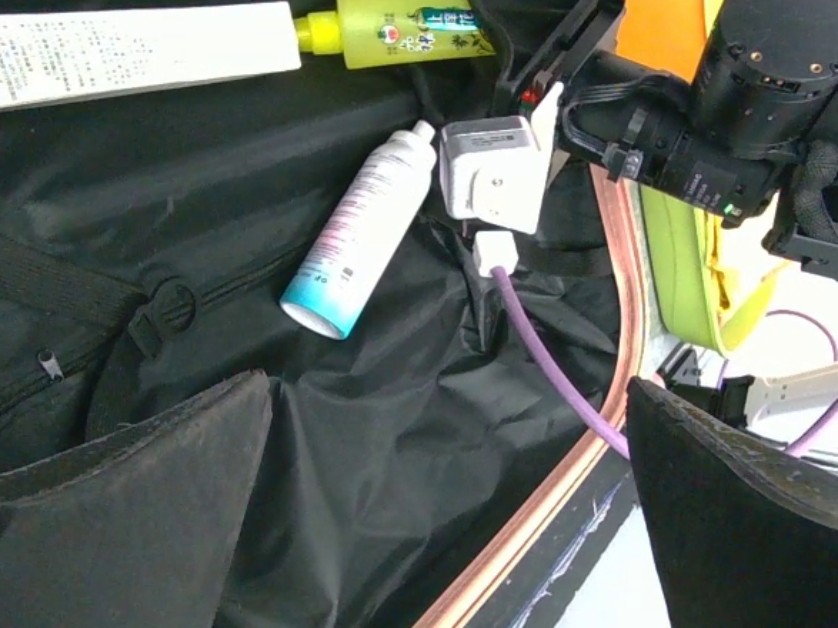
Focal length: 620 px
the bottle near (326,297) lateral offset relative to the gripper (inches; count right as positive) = -3.0
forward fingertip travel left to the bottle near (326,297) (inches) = 5.8
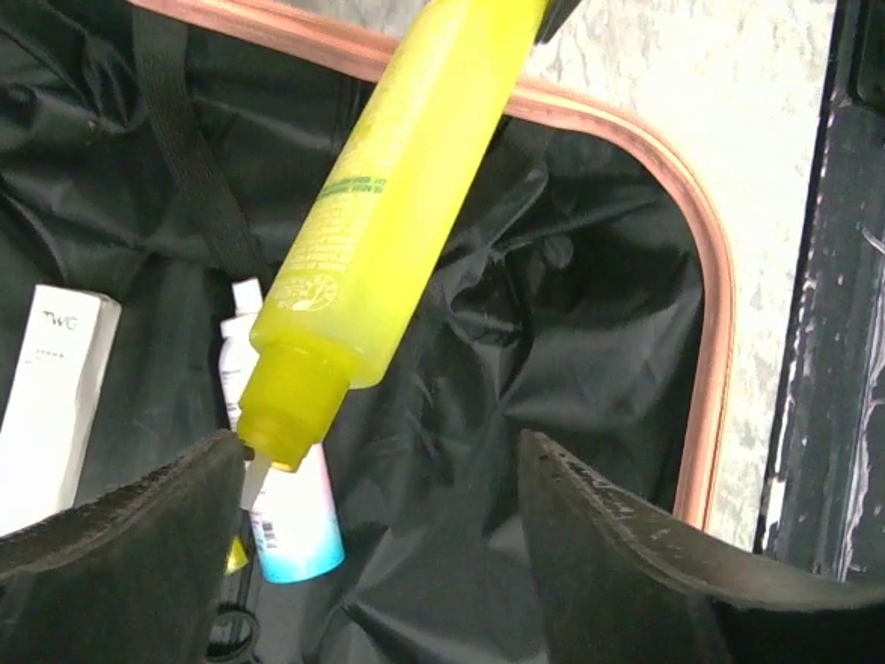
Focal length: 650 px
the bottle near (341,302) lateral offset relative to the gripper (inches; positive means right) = -0.4
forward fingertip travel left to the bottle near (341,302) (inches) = 1.4
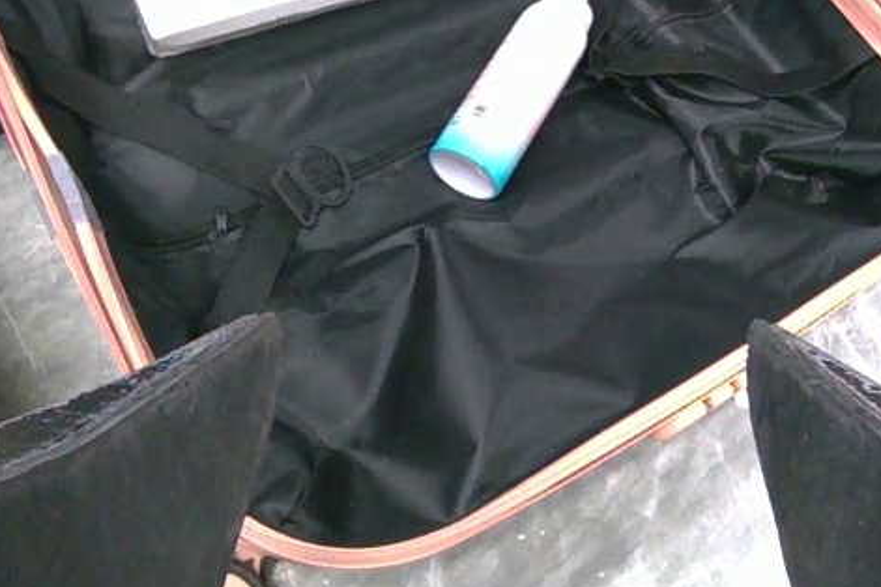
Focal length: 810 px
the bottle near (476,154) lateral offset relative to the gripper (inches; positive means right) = -1.2
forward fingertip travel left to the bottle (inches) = 9.0
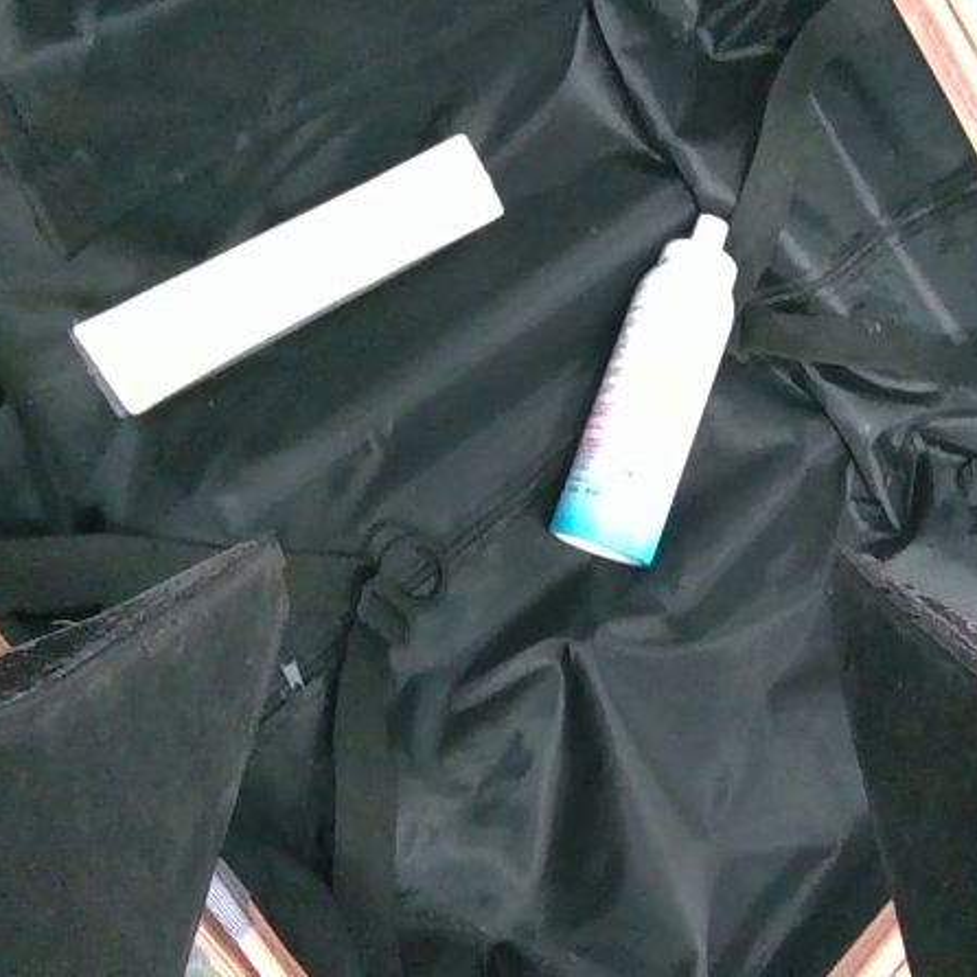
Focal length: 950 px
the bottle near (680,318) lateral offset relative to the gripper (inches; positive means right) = +1.7
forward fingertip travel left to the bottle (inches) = 8.7
